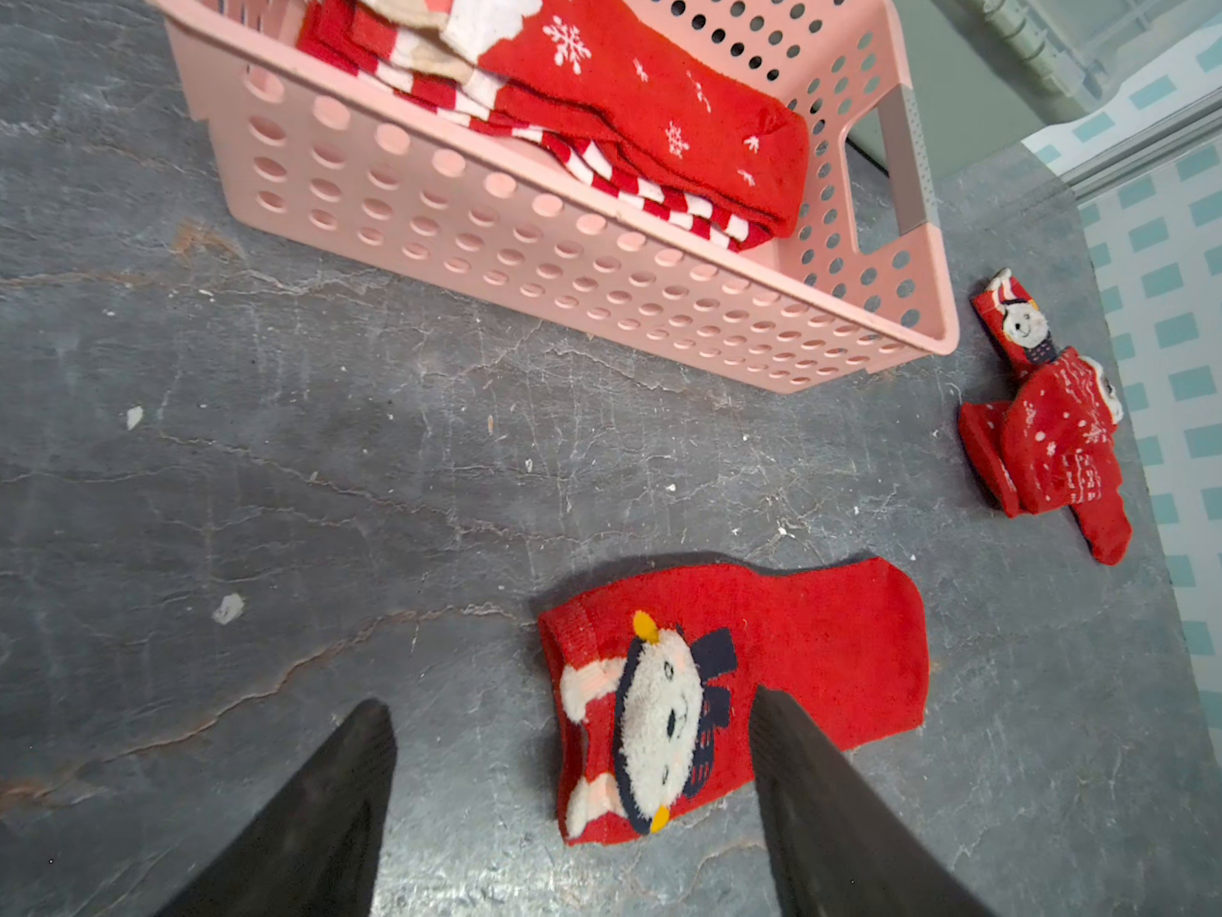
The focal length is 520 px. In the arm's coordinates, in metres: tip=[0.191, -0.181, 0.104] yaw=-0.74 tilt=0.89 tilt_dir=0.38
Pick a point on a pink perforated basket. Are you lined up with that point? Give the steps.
Pink perforated basket: pixel (351, 173)
Going straight down, the gripper lands at: (434, 679)
Offset right in the image: about -0.048 m
Offset up in the image: about 0.131 m
Image right, in the arm's axes = (cos(yaw), sin(yaw)) = (cos(-0.74), sin(-0.74)) = (0.738, -0.674)
Image up, in the arm's axes = (-sin(yaw), cos(yaw)) = (0.674, 0.738)
Move = offset right * image right + offset up * image up = -0.048 * (0.738, -0.674) + 0.131 * (0.674, 0.738) = (0.053, 0.129) m
Target = tip + move = (0.191, -0.181) + (0.053, 0.129) = (0.244, -0.052) m
Length of the move = sqrt(0.053^2 + 0.129^2) = 0.139 m
Lined up (within 0.02 m)? 0.139 >= 0.02, so no
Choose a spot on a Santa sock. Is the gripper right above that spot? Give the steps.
Santa sock: pixel (667, 646)
Going straight down, the gripper lands at: (434, 679)
Offset right in the image: about 0.081 m
Offset up in the image: about 0.009 m
Image right, in the arm's axes = (cos(yaw), sin(yaw)) = (cos(-0.74), sin(-0.74)) = (0.738, -0.674)
Image up, in the arm's axes = (-sin(yaw), cos(yaw)) = (0.674, 0.738)
Move = offset right * image right + offset up * image up = 0.081 * (0.738, -0.674) + 0.009 * (0.674, 0.738) = (0.066, -0.048) m
Target = tip + move = (0.191, -0.181) + (0.066, -0.048) = (0.257, -0.229) m
Length of the move = sqrt(0.066^2 + (-0.048)^2) = 0.082 m
Lined up (within 0.02 m)? 0.082 >= 0.02, so no
